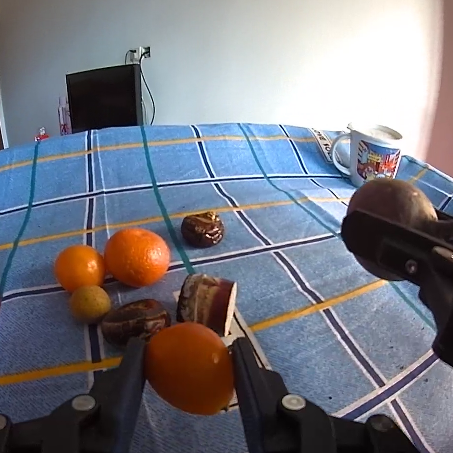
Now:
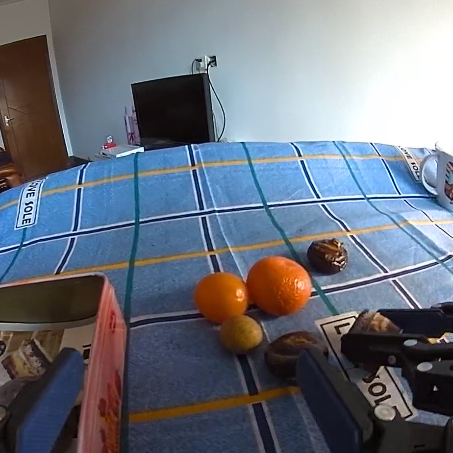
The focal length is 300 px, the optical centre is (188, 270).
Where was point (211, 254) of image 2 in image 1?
[88, 232]
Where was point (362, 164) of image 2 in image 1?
[266, 145]
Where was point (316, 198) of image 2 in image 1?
[210, 178]
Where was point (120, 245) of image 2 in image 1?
[11, 228]
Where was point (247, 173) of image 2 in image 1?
[141, 155]
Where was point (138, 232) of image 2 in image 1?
[29, 215]
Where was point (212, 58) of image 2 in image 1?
[146, 49]
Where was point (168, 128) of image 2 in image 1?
[99, 118]
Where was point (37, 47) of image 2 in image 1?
out of view
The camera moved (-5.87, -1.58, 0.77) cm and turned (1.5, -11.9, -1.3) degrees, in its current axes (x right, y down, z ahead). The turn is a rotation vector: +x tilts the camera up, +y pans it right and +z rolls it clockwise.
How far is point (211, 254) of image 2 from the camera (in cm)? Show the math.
Match in image 1: (88, 232)
Lens distortion: too large to triangulate
Depth ~ 28.5 cm
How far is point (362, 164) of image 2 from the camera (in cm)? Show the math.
Match in image 1: (266, 145)
Lens distortion: too large to triangulate
Depth ~ 38.4 cm
